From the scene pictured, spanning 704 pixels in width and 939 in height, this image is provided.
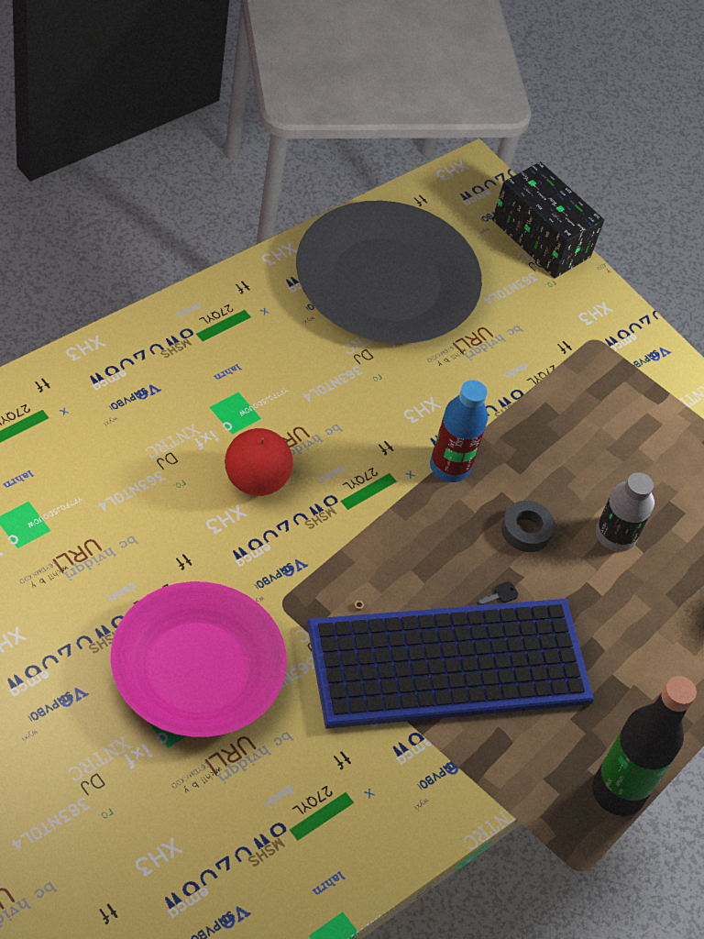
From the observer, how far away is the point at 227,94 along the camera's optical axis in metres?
3.399

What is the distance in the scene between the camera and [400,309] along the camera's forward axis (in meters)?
2.223

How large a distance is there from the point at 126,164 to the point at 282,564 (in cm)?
147.9

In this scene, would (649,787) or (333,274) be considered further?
(333,274)

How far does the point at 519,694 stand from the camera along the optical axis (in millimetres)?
1915

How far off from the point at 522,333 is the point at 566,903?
866 millimetres

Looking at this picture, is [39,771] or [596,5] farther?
[596,5]

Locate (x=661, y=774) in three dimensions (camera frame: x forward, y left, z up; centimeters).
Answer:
(179.1, -31.7, -31.2)

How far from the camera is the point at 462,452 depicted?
2.034 meters

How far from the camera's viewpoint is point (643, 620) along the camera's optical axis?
200.9cm

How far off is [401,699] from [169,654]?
25.6cm

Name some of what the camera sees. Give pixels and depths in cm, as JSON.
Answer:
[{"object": "bottle", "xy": [460, 433], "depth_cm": 200.5}]

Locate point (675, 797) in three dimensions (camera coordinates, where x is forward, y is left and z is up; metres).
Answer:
(2.662, -0.492, -0.499)

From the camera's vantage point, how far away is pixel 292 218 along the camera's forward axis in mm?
3236

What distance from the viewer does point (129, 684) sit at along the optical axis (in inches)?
72.99

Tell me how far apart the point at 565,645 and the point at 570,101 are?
1838 millimetres

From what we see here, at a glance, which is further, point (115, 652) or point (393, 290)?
point (393, 290)

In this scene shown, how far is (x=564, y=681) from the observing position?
1.929 metres
